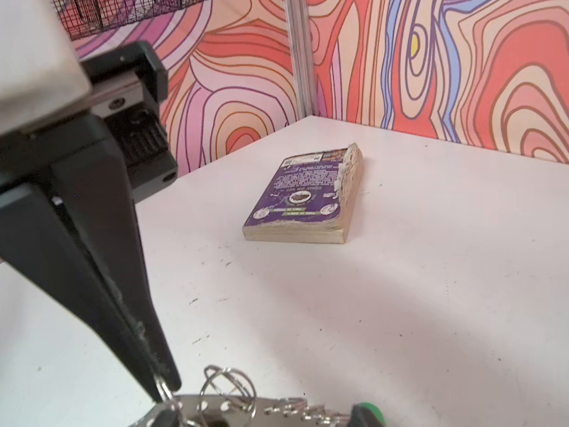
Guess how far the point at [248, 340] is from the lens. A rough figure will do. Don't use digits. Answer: Thirty-three centimetres
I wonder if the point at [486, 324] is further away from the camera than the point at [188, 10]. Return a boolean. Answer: False
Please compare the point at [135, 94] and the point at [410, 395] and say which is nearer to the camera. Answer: The point at [135, 94]
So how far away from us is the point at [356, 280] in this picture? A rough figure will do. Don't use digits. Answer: Thirty-eight centimetres
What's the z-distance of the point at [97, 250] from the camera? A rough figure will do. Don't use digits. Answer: Eleven centimetres
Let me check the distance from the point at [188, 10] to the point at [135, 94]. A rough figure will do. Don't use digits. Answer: Sixty-three centimetres
